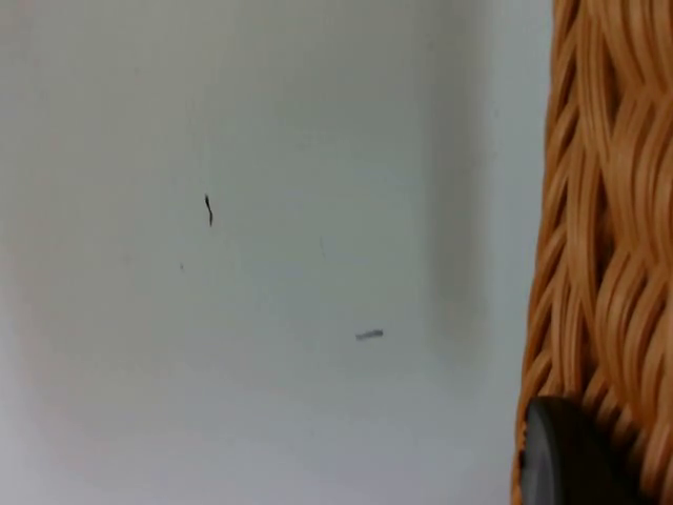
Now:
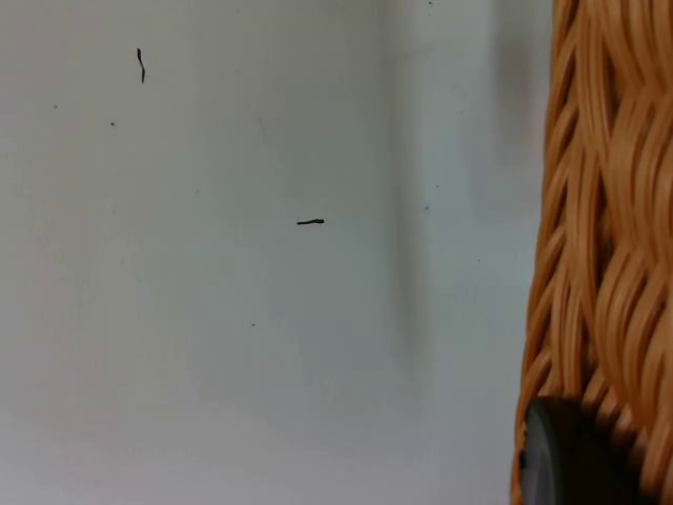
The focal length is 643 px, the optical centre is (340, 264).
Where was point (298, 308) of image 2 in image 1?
[357, 417]
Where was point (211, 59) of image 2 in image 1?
[275, 194]
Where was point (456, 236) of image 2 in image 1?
[516, 331]
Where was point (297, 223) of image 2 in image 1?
[356, 336]
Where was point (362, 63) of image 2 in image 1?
[422, 176]
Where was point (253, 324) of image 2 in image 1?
[315, 436]
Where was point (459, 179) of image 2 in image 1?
[519, 276]
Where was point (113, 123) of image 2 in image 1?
[183, 267]
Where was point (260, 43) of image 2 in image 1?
[322, 172]
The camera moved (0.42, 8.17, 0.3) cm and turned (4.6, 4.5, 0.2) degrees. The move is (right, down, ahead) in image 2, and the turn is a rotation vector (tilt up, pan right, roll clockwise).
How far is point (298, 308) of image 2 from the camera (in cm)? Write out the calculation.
Same point in image 1: (357, 417)
Lens distortion: small
Without the rotation = (357, 417) rotated by (-4.6, -4.5, -0.2) degrees = (307, 473)
Shift in y = 473 - 308 = 165 px
Pixels from centre = 473 - 264 = 209 px
Depth = (focal length × move down - pixels from centre × move ahead) / shift = (643 × 8.17 - 209 × 0.3) / 165 = (5253.31 - 62.7) / 165 = 5190.61 / 165 = 31.5 cm
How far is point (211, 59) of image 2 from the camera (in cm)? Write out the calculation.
Same point in image 1: (275, 194)
Lens distortion: small
Without the rotation = (275, 194) rotated by (-4.6, -4.5, -0.2) degrees = (224, 246)
Shift in y = 246 - 59 = 187 px
Pixels from centre = 246 - 264 = -18 px
Depth = (focal length × move down - pixels from centre × move ahead) / shift = (643 × 8.17 - (-18) × 0.3) / 187 = (5253.31 - (-5.4)) / 187 = 5258.71 / 187 = 28.1 cm
